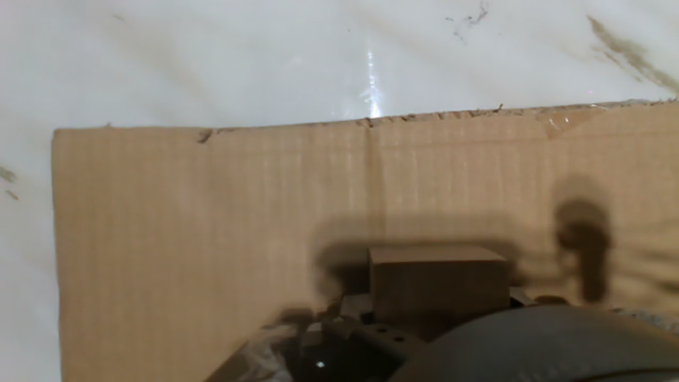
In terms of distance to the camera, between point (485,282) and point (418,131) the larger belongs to point (418,131).
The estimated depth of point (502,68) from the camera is 23.3 cm.
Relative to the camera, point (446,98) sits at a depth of 23.3 cm.
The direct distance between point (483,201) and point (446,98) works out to 5.3 cm.
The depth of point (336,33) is 23.4 cm.
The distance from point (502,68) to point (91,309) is 22.6 cm.
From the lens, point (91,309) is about 22.5 cm away.
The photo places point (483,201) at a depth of 22.9 cm.
